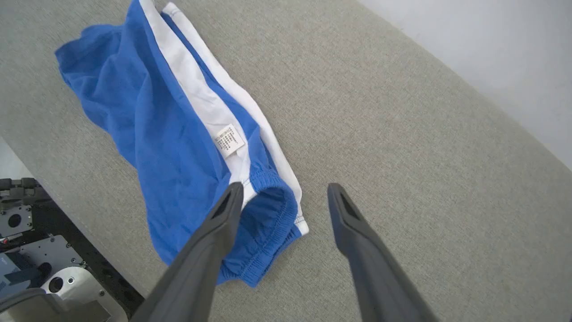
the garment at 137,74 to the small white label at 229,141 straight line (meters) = 0.118
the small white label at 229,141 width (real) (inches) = 1.0
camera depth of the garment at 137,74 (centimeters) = 22.3
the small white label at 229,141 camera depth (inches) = 8.8
